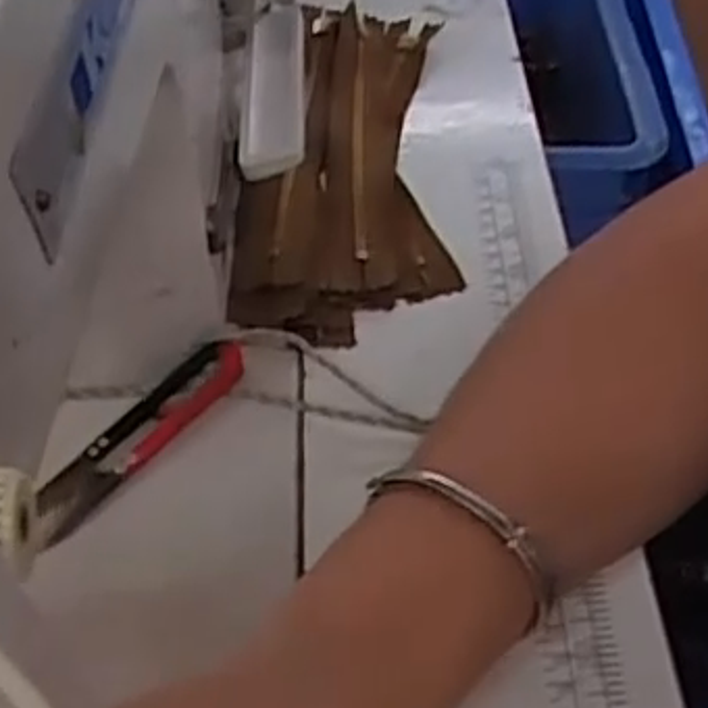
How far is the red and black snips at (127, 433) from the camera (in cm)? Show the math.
Endpoints: (36, 528), (241, 344)
True size ~ 10.0 cm
Size in pixels = sqrt((241 - 36)**2 + (528 - 344)**2) = 275 px
Focal length ~ 1200 px
Depth = focal length * true size / size in pixels = 1200 * 10.0 / 275 = 43.6 cm
